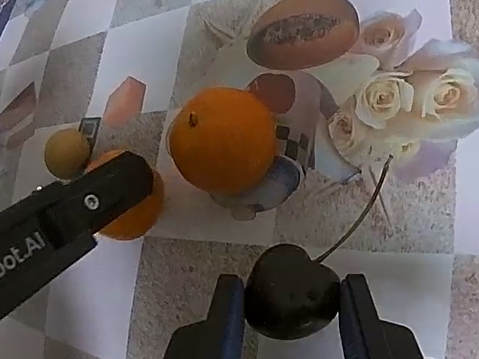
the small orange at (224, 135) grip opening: 4.0 centimeters
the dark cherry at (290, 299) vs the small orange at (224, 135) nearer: the dark cherry
